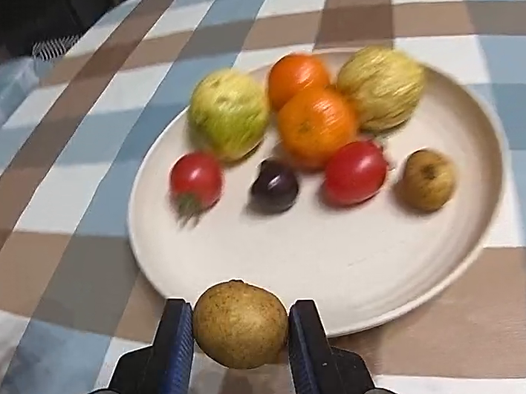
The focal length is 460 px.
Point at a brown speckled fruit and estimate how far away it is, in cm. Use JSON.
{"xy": [241, 323], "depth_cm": 12.3}
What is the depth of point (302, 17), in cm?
39.2
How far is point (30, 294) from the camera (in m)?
0.273
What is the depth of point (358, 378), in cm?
8.9
